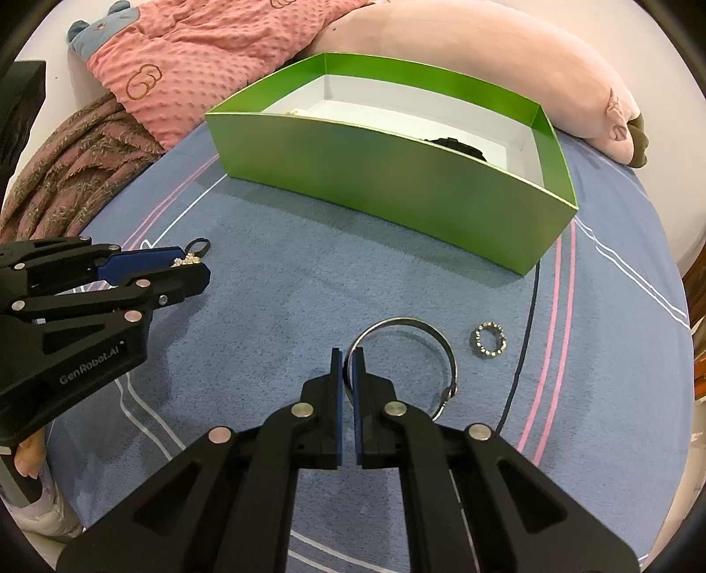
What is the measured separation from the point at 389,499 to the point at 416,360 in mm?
79

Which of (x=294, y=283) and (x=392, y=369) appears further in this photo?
(x=294, y=283)

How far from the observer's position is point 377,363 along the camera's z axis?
0.144 metres

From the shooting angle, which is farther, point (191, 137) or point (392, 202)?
point (191, 137)

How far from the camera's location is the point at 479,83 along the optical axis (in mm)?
210

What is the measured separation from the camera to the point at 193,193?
0.720 ft

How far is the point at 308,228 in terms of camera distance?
192 millimetres

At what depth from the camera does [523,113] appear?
0.211 metres

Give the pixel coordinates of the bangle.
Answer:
[410,321]

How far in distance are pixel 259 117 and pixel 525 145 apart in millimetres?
286

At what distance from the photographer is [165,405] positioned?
128 millimetres

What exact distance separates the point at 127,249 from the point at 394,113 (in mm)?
331

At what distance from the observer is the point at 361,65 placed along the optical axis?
0.251m

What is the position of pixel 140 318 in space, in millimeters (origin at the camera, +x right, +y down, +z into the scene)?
(-71, 10, 72)

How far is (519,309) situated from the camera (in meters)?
0.157

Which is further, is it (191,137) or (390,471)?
(191,137)

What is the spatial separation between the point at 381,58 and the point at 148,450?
42.5 centimetres

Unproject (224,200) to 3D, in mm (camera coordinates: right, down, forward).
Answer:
(-109, -77, 211)
